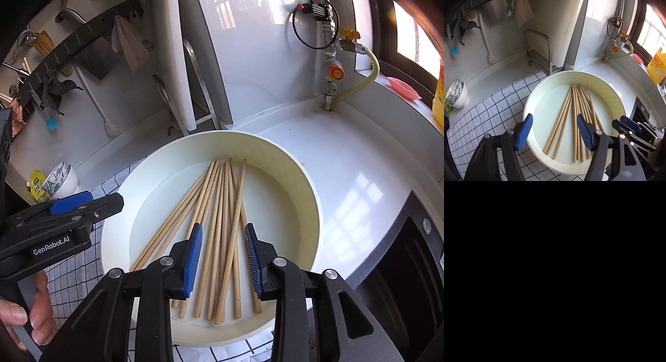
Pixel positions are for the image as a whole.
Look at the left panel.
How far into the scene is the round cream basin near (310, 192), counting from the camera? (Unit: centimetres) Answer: 17.0 centimetres.
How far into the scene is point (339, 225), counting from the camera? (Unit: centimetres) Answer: 21.1 centimetres.
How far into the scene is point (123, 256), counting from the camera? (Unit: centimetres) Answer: 21.7 centimetres.
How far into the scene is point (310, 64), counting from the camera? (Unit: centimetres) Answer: 28.6 centimetres.
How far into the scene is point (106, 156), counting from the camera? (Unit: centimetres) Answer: 48.2 centimetres.
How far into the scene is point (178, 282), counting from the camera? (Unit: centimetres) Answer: 6.7 centimetres.
